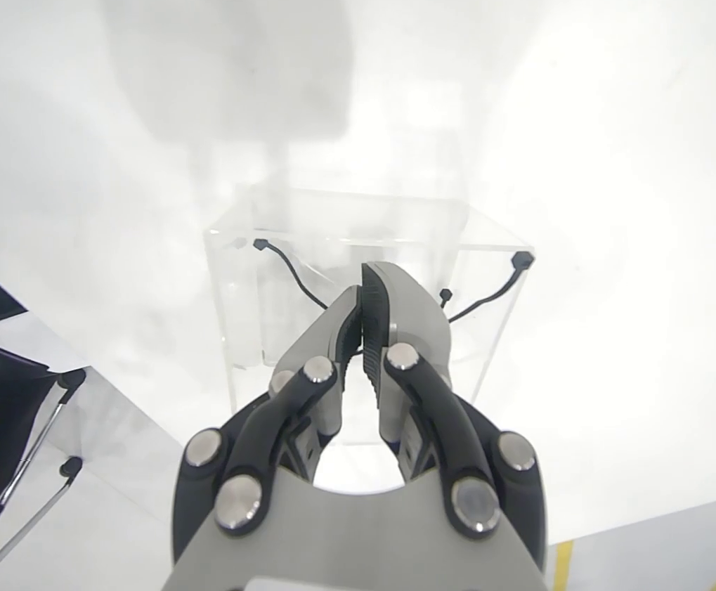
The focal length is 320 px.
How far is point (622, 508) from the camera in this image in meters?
0.298

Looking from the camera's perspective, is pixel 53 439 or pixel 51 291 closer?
pixel 51 291

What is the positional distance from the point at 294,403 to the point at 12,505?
2.040 m

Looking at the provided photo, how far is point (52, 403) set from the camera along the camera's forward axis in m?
1.048

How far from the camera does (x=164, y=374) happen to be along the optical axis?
17.2 centimetres

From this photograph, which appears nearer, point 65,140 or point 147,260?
point 65,140

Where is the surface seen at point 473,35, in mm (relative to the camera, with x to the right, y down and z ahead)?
(38, -85, 97)

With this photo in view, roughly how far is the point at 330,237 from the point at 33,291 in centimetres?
13.1

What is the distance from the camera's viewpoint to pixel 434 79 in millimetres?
103

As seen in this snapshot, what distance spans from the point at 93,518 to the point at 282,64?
6.488 feet

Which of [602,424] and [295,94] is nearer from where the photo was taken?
[295,94]

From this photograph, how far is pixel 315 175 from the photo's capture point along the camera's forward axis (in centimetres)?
11.9

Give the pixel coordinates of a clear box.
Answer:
(277, 299)

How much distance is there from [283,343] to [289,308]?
2.3 cm

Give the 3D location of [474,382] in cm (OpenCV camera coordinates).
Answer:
(7.1, 5.2, 19.1)

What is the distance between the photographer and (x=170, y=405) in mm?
185

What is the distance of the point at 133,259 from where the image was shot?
0.133 meters

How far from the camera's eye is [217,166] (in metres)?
0.114
